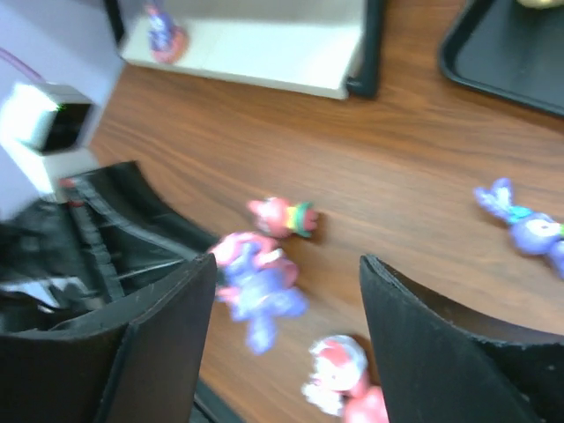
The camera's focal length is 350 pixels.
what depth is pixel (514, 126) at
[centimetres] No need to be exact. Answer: It's roughly 30 centimetres from the lens.
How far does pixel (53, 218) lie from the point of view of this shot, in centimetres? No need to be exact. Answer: Roughly 23 centimetres.
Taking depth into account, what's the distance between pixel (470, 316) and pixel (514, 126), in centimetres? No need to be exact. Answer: It's about 29 centimetres.
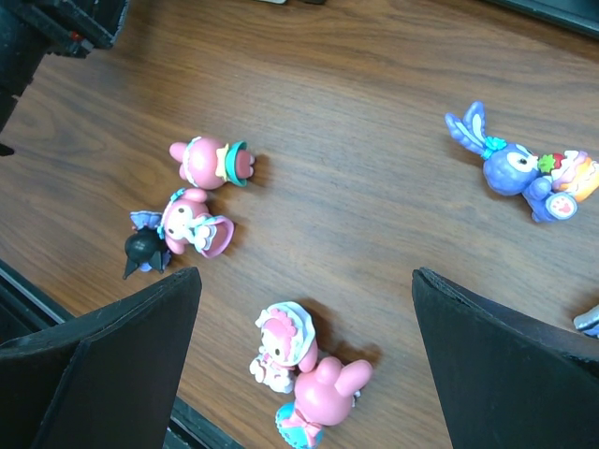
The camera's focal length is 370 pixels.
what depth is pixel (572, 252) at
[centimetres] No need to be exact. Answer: It's roughly 23 centimetres from the lens.
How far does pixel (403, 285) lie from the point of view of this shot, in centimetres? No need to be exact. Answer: Roughly 27 centimetres.
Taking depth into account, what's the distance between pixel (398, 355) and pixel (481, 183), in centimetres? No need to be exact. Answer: It's about 14 centimetres.
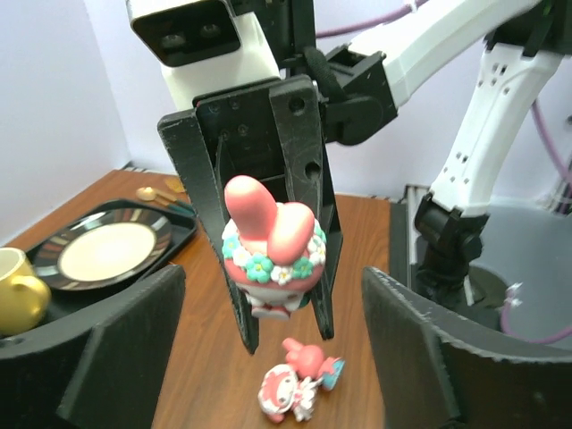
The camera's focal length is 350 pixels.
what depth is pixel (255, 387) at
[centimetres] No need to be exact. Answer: It's roughly 42 centimetres from the lens.
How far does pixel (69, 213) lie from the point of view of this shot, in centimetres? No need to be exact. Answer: Roughly 73 centimetres.
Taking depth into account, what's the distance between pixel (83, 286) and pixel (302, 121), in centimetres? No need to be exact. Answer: It's about 50 centimetres.
